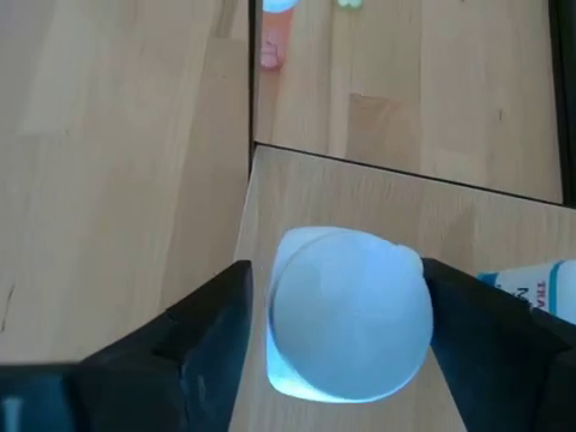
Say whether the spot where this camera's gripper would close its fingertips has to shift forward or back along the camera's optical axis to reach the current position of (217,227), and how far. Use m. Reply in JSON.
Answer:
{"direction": "forward", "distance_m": 0.108}

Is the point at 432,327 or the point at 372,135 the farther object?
the point at 372,135

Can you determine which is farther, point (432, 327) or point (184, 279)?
point (184, 279)

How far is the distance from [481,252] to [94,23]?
0.859 feet

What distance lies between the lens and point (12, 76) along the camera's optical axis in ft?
0.76

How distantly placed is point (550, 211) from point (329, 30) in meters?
0.17

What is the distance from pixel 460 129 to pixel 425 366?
0.15 meters

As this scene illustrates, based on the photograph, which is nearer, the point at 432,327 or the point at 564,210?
the point at 432,327

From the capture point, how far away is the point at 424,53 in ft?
0.83

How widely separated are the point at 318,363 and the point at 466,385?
0.106ft

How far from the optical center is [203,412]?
6.7 cm

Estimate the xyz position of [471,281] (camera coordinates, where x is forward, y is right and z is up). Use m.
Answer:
(0.087, 0.042, -0.015)

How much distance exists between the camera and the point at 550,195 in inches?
9.14

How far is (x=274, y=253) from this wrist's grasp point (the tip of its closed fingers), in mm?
64

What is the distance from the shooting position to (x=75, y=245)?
0.21 m

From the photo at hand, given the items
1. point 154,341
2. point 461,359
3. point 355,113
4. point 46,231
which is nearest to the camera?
point 154,341

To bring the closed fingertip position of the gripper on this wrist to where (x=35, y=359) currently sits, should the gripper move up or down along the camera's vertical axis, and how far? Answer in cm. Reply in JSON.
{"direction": "down", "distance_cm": 5.3}

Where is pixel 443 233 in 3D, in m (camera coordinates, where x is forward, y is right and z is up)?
(0.177, 0.072, -0.008)

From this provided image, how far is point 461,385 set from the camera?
83mm

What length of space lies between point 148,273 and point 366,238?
5.92 inches

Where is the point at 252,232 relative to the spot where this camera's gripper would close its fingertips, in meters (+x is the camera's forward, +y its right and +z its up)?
(0.063, -0.030, 0.011)

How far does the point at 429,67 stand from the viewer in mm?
251

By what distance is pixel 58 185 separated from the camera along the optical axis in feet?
0.71

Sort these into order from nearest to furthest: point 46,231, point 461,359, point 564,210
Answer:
point 461,359, point 564,210, point 46,231

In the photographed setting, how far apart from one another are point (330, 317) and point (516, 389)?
38 millimetres

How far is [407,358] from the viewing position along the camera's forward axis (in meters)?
0.09

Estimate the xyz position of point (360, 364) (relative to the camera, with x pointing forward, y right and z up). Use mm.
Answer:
(84, 16, -33)
